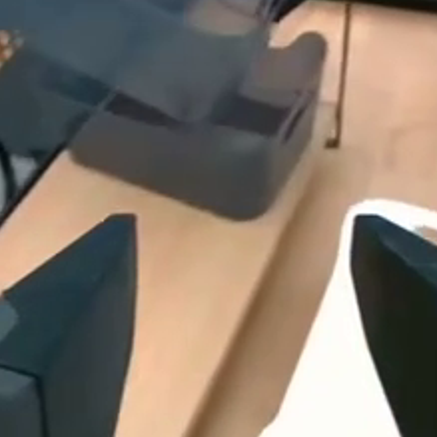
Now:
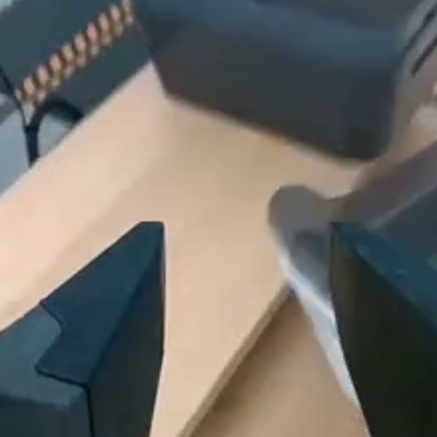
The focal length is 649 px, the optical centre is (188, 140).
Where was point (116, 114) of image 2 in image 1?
[48, 194]
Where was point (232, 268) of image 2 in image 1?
[175, 340]
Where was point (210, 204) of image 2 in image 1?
[148, 279]
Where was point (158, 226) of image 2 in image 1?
on the gripper
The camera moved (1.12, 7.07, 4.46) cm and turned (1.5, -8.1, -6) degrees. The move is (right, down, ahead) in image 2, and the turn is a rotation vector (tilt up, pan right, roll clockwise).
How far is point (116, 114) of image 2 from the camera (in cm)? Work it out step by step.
In image 1: (48, 194)
Lens distortion: small
With the camera's turn undone = (48, 194) rotated by (-1.5, 8.1, 6) degrees = (136, 200)
Shift in y = 200 - 114 = 86 px
Pixels from centre = 200 - 140 = 60 px
Depth = (focal length * move down - pixels from centre * move ahead) / shift = (649 * 7.07 - 60 * 4.46) / 86 = (4588.43 - 267.6) / 86 = 4320.83 / 86 = 50.2 cm
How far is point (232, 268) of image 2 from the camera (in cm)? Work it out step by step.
In image 1: (175, 340)
Lens distortion: small
With the camera's turn undone = (175, 340) rotated by (-1.5, 8.1, 6) degrees = (245, 362)
Shift in y = 362 - 268 = 94 px
Pixels from centre = 362 - 140 = 222 px
Depth = (focal length * move down - pixels from centre * move ahead) / shift = (649 * 7.07 - 222 * 4.46) / 94 = (4588.43 - 990.12) / 94 = 3598.31 / 94 = 38.3 cm
